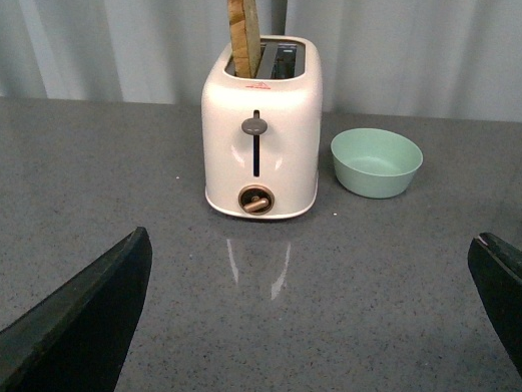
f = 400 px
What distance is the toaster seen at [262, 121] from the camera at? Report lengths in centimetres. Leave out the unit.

37.6

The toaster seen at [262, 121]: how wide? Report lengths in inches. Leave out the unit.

4.8

